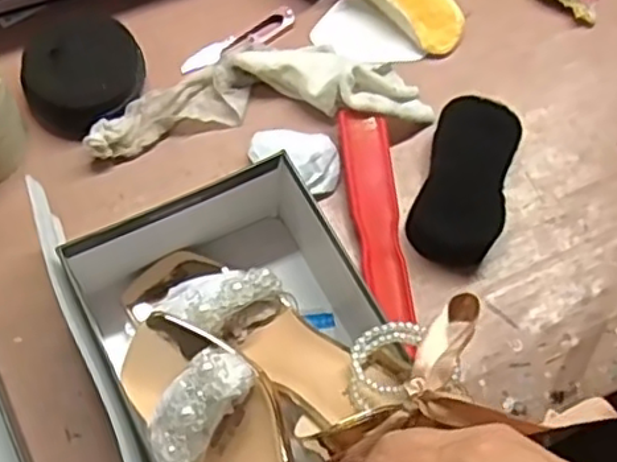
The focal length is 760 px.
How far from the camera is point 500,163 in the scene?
567 millimetres

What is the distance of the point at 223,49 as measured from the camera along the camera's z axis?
61.6 cm

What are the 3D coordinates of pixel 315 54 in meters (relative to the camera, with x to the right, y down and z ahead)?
(0.004, -0.139, 0.606)

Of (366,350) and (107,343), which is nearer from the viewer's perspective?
(366,350)

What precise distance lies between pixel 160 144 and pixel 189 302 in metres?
0.161

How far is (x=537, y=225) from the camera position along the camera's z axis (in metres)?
0.582

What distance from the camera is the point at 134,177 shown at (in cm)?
57.1

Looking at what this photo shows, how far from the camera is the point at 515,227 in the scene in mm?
579

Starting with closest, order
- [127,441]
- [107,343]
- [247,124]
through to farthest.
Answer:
[127,441] < [107,343] < [247,124]

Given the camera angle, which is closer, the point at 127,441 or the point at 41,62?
the point at 127,441

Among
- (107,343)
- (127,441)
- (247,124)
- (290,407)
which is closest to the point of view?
(127,441)

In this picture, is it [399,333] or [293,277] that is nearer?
[399,333]

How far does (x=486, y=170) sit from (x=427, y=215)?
0.054m

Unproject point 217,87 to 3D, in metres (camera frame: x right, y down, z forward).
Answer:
(-0.072, -0.113, 0.598)

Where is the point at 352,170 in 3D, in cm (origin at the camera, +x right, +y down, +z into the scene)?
(3.1, -4.4, 55.9)

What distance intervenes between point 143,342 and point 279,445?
0.111 m

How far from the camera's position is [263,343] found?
1.624 feet

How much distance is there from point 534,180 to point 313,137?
172 millimetres

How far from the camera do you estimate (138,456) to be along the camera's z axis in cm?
40.8

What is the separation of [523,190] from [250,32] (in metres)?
0.253

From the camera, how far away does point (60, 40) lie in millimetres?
568

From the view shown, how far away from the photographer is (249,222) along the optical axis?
1.823 feet

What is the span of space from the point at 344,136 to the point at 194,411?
0.246 m
